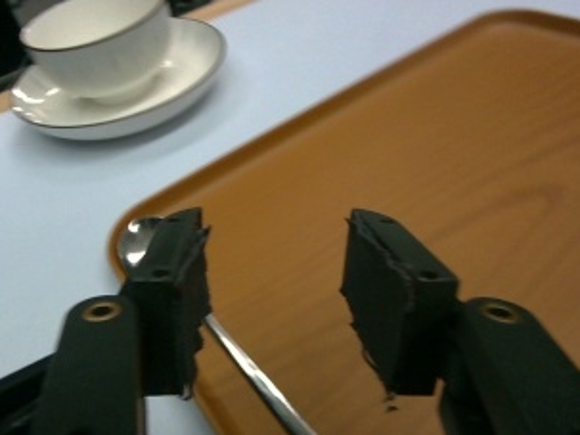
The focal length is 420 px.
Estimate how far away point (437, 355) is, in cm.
7.8
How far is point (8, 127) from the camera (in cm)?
37.4
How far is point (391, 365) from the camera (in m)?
0.080
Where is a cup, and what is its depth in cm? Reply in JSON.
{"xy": [94, 43], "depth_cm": 28.3}
